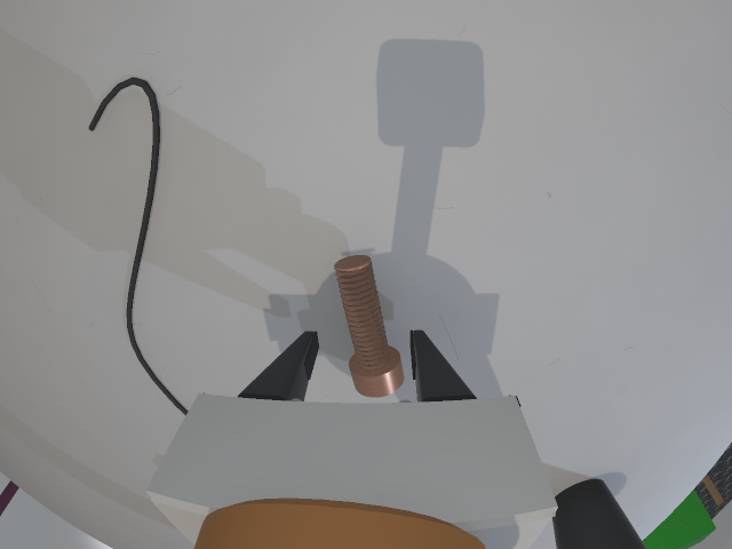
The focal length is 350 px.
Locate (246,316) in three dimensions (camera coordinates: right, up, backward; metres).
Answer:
(-0.062, -0.021, -0.172)

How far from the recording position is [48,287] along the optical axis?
0.186 meters

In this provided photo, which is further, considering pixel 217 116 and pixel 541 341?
pixel 541 341

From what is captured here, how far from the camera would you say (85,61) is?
12.3 cm

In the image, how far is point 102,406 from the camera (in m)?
0.230

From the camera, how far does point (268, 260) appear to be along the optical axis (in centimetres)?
15.9

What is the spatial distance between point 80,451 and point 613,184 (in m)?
0.544

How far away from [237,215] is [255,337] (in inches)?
2.57

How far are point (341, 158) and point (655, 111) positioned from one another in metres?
0.149

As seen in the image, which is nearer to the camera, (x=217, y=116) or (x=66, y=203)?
(x=217, y=116)

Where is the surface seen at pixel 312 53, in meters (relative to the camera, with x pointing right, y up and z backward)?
(-0.024, 0.089, -0.121)

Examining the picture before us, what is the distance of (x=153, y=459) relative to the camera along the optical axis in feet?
0.819

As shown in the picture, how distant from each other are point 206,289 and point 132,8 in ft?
0.511

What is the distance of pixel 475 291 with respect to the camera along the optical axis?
0.155 meters

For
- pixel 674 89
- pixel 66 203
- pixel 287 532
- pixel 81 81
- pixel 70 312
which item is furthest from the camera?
pixel 70 312

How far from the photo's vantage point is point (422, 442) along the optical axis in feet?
0.272

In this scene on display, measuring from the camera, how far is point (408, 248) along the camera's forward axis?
0.492 feet
